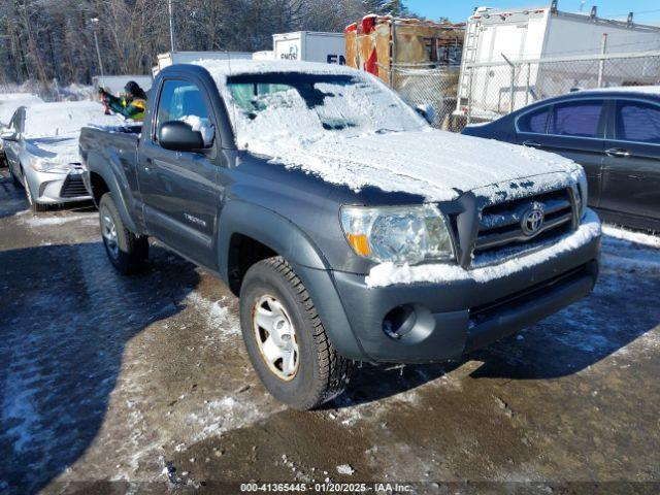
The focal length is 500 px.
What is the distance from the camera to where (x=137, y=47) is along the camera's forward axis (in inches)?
1946

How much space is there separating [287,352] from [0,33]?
73548 mm

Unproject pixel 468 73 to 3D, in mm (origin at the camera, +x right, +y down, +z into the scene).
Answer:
(3377, -4230, 12227)

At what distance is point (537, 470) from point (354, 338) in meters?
1.07

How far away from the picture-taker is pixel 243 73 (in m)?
3.40

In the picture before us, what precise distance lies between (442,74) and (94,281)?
11276 mm

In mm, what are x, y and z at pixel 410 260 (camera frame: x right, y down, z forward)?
(356, 57, 2211)

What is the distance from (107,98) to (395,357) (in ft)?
25.8

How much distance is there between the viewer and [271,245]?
249 cm

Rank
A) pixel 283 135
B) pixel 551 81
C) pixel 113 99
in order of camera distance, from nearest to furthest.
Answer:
1. pixel 283 135
2. pixel 113 99
3. pixel 551 81

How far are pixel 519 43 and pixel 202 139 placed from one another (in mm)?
10257

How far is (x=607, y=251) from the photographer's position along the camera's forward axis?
203 inches

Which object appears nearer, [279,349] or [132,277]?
[279,349]

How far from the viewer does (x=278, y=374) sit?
278 cm

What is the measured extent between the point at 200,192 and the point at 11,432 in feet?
5.44

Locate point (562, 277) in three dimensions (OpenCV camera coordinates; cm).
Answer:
(128, 17, 275)

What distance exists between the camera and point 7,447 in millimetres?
2535

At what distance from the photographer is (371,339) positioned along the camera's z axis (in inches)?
86.7

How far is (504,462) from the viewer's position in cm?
239

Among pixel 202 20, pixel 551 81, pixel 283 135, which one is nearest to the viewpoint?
pixel 283 135

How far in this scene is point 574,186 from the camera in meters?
2.83

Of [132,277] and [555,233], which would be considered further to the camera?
[132,277]
